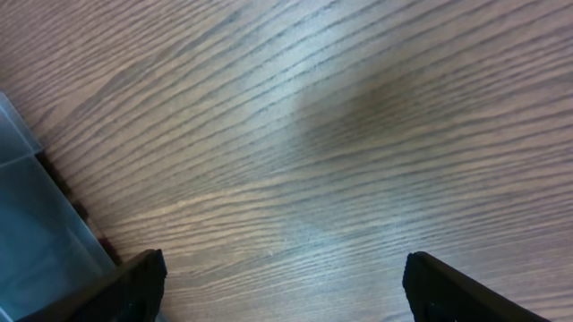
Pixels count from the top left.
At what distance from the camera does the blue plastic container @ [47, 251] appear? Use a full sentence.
In camera coordinates, the blue plastic container @ [47, 251] has a depth of 0.243 m.

